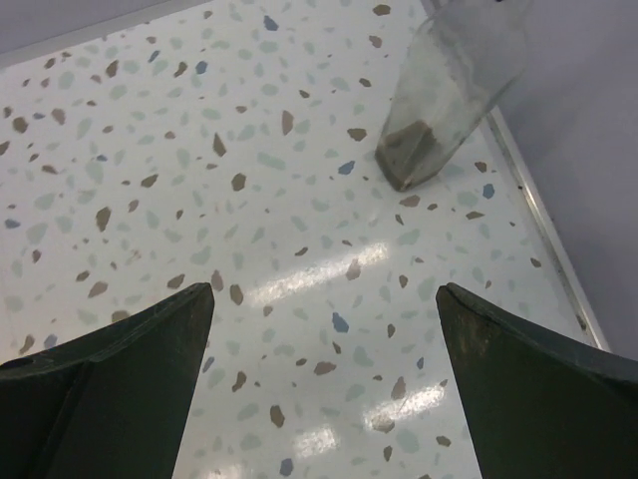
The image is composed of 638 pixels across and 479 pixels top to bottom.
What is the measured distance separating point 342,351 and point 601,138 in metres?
0.299

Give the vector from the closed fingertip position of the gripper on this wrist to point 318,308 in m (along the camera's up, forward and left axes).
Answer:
(-0.043, 0.229, 0.007)

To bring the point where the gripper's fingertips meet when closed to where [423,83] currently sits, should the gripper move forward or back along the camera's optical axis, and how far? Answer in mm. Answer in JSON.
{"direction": "forward", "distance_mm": 93}

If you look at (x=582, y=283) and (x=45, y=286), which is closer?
(x=45, y=286)

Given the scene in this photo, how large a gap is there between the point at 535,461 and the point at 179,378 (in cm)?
9.7

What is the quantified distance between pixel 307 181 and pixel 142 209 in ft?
0.554

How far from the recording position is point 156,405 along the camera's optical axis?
0.343 feet

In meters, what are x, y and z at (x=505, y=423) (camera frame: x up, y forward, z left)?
(-0.042, 0.092, -0.043)

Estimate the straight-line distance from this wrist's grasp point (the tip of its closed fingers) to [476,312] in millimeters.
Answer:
58

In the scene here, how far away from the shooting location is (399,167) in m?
0.352

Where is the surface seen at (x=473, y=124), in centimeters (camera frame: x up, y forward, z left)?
(8.5, 27.3, -10.2)

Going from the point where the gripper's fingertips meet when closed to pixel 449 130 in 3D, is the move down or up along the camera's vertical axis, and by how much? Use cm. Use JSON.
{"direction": "up", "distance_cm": 10.0}

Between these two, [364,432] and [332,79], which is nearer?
[364,432]

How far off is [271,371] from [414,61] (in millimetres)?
285

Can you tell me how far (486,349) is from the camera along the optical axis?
103mm

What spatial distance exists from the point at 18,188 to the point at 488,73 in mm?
445

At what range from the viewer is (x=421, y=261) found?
0.385 meters

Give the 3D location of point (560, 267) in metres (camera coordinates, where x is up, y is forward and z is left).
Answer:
(-0.023, 0.394, -0.237)

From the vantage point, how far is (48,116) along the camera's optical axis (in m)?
0.408

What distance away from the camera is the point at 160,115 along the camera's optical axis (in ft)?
1.340

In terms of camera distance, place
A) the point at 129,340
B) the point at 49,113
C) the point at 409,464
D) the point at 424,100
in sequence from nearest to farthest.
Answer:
the point at 129,340 → the point at 424,100 → the point at 409,464 → the point at 49,113

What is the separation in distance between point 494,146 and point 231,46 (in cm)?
30.1

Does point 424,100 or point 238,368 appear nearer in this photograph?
point 424,100

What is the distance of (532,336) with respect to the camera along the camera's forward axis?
0.091 m

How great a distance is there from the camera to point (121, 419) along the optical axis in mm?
88

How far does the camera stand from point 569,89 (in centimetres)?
35.3

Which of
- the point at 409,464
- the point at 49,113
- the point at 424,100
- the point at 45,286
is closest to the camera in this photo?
the point at 424,100
